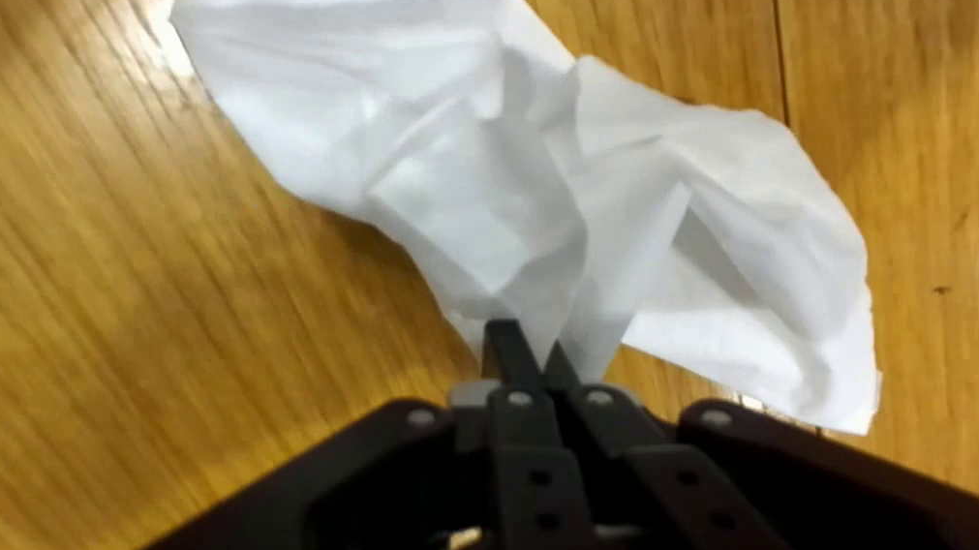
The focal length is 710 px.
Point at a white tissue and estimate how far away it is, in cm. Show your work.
Position in the image: (607, 213)
Opposite edges: (456, 327), (609, 68)
Apparent size = √((609 − 456)² + (327 − 68)²) = 301 px
True size ≈ 6.9 cm
Distance from the camera = focal length × true size ÷ apparent size = 710 × 6.9 ÷ 301 = 16.3 cm
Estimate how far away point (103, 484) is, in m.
0.217
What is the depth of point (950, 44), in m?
0.168
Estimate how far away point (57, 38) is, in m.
0.154
